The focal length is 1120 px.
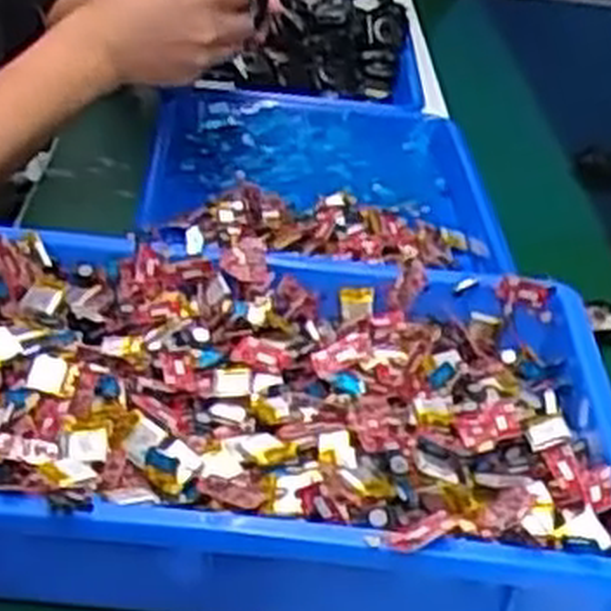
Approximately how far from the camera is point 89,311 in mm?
586

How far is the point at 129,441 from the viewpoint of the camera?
0.484 meters

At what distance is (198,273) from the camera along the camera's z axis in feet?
2.036

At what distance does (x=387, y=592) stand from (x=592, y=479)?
109 millimetres

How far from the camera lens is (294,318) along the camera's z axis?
0.616 m

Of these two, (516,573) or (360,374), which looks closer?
(516,573)

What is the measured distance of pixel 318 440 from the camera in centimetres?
51.2

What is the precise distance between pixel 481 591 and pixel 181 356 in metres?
0.195

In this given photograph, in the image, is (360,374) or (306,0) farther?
(306,0)

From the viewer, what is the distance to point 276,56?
3.329 feet

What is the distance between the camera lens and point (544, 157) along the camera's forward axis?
1557 mm

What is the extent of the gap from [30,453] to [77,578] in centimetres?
5.7

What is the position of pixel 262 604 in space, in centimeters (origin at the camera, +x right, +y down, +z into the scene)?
(-1.8, 12.5, 46.1)

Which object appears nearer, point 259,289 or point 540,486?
point 540,486

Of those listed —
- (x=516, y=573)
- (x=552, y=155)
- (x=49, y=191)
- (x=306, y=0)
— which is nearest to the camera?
(x=516, y=573)

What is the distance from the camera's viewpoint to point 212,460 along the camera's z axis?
0.484 meters

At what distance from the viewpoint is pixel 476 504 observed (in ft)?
1.569

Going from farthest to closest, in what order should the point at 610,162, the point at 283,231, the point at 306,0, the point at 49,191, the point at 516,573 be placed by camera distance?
the point at 306,0 → the point at 610,162 → the point at 49,191 → the point at 283,231 → the point at 516,573

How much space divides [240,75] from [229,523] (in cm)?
64.3

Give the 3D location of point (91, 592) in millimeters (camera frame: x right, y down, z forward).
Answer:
(-90, 121, 464)

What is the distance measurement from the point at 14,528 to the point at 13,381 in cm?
9.3

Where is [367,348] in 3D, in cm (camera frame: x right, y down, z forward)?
(3.1, 2.2, 57.4)

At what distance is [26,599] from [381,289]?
26.2 cm
